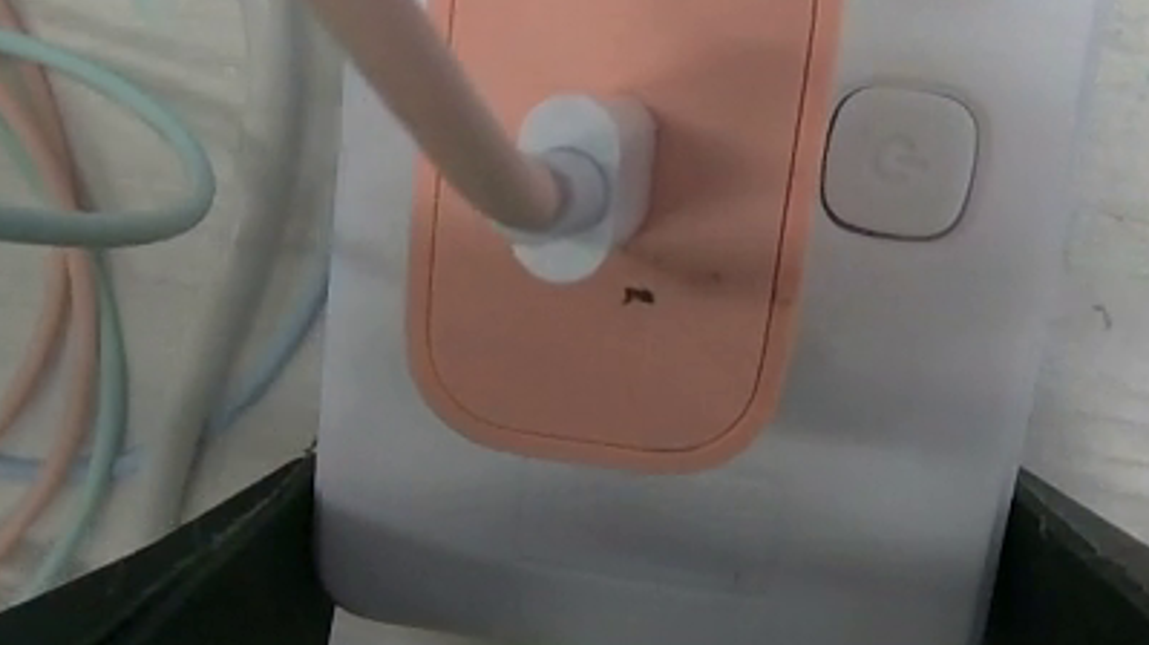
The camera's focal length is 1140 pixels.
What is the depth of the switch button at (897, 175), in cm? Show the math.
Real size ≈ 1.5 cm
Edge pixels: (889, 237), (910, 89)
Size in the image = √((910 - 889)² + (237 - 89)²) = 149 px
Distance = focal length · real size / size in the image = 1140 · 1.5 / 149 = 11.5 cm
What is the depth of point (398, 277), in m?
0.12
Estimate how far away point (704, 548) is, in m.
0.13
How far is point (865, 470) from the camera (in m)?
0.12
